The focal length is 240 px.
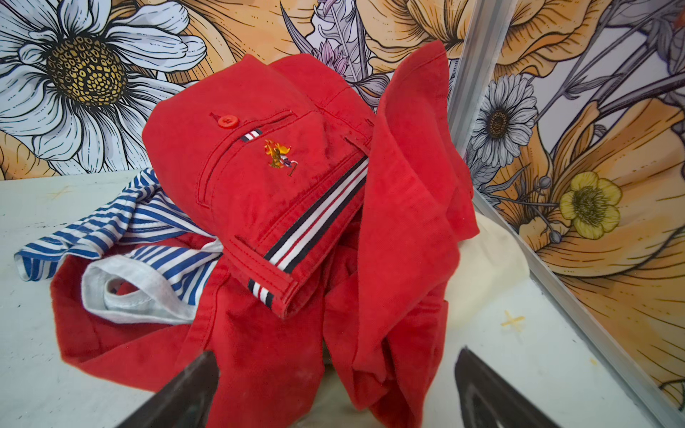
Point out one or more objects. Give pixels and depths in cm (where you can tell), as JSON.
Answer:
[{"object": "cloth", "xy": [485, 256]}, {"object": "bright red garment", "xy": [259, 192], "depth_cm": 16.1}]

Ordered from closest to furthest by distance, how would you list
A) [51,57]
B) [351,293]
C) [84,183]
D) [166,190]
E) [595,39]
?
1. [351,293]
2. [166,190]
3. [595,39]
4. [51,57]
5. [84,183]

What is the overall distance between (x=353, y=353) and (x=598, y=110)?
0.323m

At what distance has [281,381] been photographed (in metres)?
0.128

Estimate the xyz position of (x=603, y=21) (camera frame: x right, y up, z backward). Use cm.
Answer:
(25.2, 18.0, -22.8)

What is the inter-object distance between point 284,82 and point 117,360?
251 millimetres

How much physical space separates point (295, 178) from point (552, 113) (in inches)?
12.44

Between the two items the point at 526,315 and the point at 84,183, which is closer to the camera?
the point at 526,315

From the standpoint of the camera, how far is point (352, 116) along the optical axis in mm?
276

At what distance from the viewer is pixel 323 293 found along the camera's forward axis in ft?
0.537

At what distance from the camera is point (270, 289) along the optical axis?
0.432 feet

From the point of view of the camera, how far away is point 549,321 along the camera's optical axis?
20.6cm

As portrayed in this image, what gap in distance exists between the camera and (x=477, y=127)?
0.406 meters

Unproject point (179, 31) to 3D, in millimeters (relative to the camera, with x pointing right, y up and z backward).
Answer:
(-210, 245, -322)

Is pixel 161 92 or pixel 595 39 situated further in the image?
pixel 161 92

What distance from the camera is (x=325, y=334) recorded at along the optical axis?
5.60 inches

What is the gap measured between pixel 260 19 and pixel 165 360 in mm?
383

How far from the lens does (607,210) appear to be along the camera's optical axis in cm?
23.7
